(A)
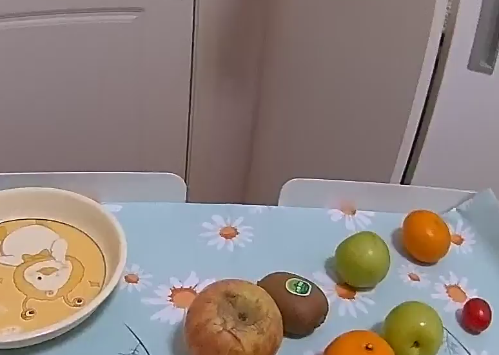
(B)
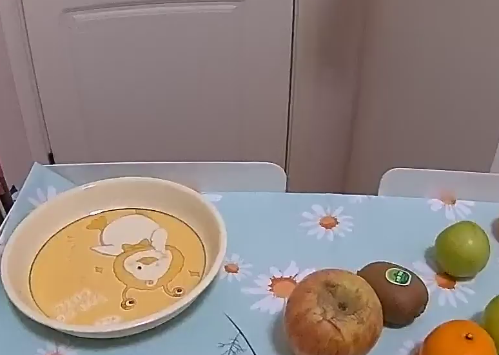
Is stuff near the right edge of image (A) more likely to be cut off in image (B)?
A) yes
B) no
A
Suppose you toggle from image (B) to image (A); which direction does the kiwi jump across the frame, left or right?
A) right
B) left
B
